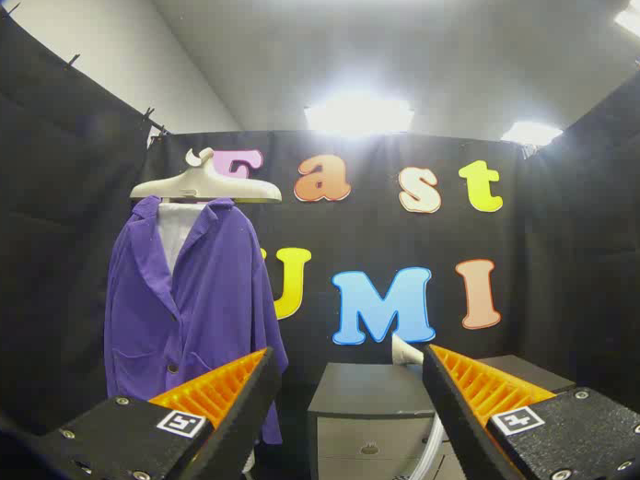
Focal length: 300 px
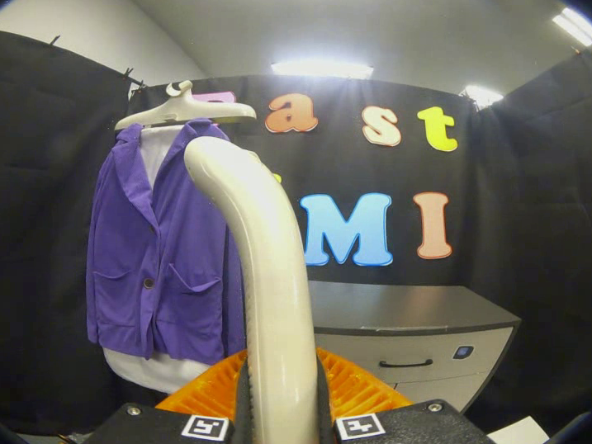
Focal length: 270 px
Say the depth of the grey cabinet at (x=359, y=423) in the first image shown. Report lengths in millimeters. 433 millimetres
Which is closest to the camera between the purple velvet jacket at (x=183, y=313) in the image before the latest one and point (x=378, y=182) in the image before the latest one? The purple velvet jacket at (x=183, y=313) in the image before the latest one
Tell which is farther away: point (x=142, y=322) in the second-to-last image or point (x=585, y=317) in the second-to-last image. Point (x=585, y=317) in the second-to-last image
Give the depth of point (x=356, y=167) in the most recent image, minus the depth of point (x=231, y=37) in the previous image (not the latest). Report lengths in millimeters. -901 millimetres
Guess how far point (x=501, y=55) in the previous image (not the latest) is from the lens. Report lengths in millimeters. 1770 millimetres
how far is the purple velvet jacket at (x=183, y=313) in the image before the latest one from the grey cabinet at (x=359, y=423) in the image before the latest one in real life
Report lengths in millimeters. 390 millimetres
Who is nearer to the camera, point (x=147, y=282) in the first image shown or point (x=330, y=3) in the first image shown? Point (x=147, y=282) in the first image shown
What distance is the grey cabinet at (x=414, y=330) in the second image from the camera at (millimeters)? 432 millimetres
